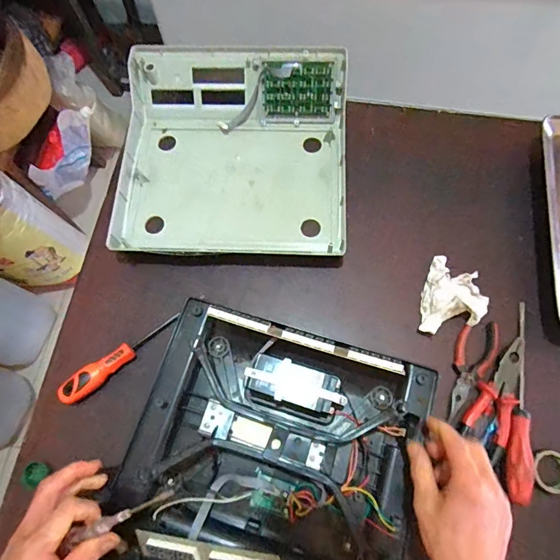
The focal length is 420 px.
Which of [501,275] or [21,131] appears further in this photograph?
[21,131]

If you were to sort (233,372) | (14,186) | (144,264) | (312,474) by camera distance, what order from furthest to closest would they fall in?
(14,186)
(144,264)
(233,372)
(312,474)

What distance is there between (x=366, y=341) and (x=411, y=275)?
0.12 metres

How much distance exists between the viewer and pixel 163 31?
3.619 ft

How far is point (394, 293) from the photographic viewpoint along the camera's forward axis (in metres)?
0.60

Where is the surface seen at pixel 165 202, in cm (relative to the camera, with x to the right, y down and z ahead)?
(-18.0, -12.1, 65.4)

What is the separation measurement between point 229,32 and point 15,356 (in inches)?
44.23

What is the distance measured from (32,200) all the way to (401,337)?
106.4 centimetres

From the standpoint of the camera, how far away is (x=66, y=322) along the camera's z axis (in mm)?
585

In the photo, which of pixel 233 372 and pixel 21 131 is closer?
pixel 233 372

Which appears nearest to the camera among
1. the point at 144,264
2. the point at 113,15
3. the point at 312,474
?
the point at 312,474

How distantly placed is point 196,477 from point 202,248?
0.31 metres

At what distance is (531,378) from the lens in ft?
1.82

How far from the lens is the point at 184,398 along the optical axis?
0.54m

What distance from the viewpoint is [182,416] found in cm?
53.4

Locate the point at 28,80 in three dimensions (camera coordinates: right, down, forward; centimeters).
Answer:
(-66.5, -52.8, 110.6)

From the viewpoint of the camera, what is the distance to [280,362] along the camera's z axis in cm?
50.3

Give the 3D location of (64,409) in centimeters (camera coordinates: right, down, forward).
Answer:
(-28.7, 17.3, 55.7)

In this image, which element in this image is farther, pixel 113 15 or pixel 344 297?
pixel 113 15

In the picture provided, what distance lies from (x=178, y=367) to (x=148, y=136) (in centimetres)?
40.0

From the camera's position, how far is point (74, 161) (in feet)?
4.75

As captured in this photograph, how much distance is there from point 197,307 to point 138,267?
0.437 feet

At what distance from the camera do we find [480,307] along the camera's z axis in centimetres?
56.9
